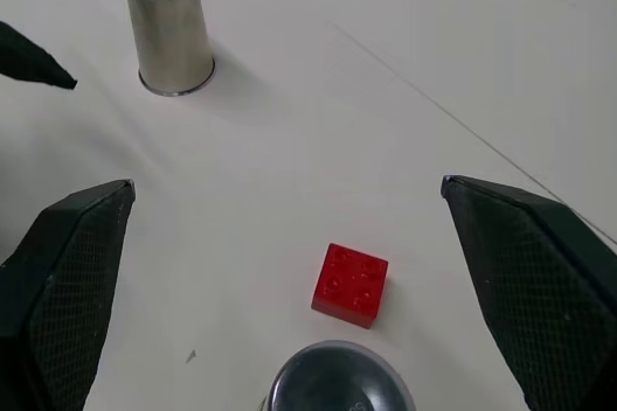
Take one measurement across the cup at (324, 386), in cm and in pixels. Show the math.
Actual size ≈ 4.4 cm
Opposite edges: (272, 386), (406, 386)
Size in the image = 406 − 272 = 134 px
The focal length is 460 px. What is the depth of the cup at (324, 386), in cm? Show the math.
Distance from the camera = focal length × actual size / size in the image = 460 × 4.4 / 134 = 15.1 cm
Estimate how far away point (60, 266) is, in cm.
6.5
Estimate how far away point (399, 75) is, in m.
0.335
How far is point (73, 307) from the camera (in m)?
0.068
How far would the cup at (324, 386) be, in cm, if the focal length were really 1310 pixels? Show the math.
Distance from the camera = focal length × actual size / size in the image = 1310 × 4.4 / 134 = 43.0 cm
